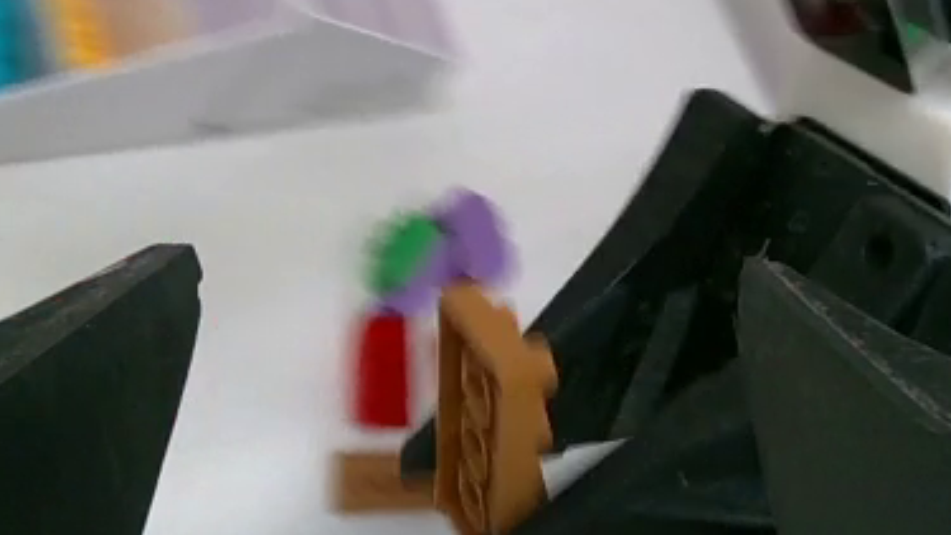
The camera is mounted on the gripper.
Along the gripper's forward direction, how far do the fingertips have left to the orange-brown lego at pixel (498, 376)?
0.020 m.

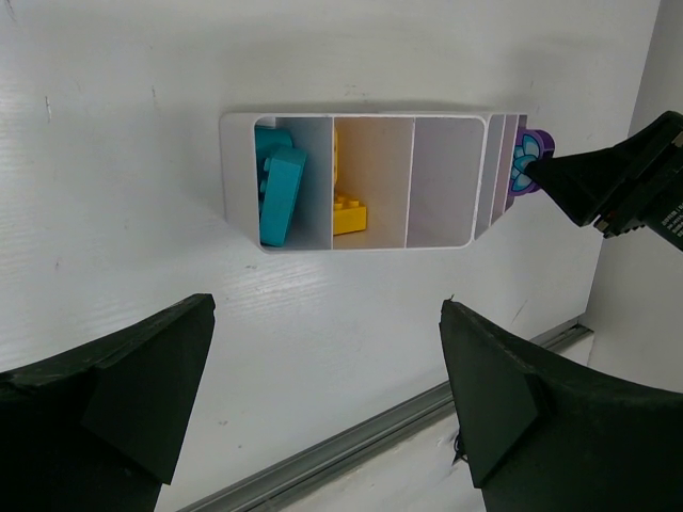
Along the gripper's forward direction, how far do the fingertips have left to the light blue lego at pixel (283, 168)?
0.138 m.

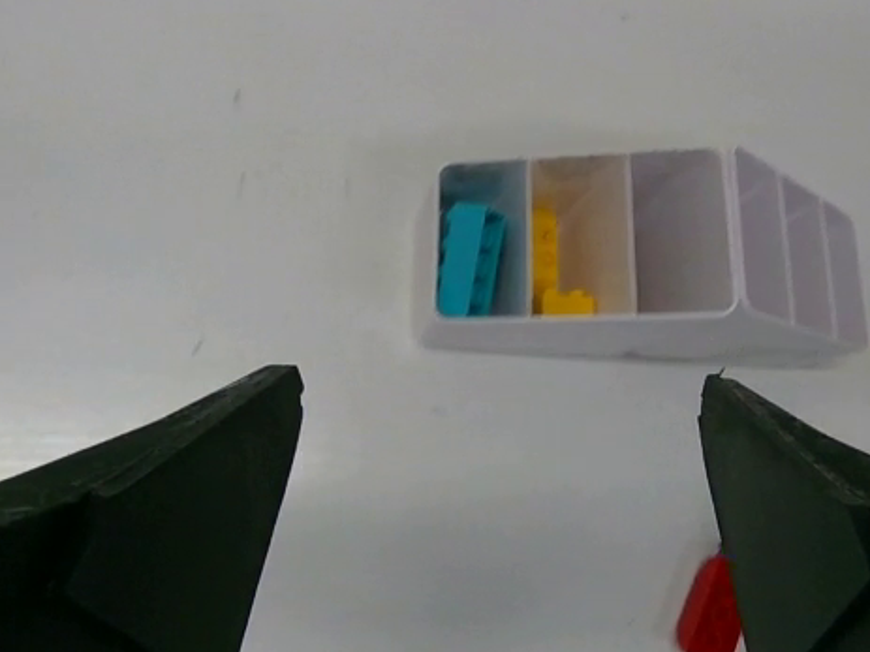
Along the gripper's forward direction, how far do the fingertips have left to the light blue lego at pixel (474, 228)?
0.205 m.

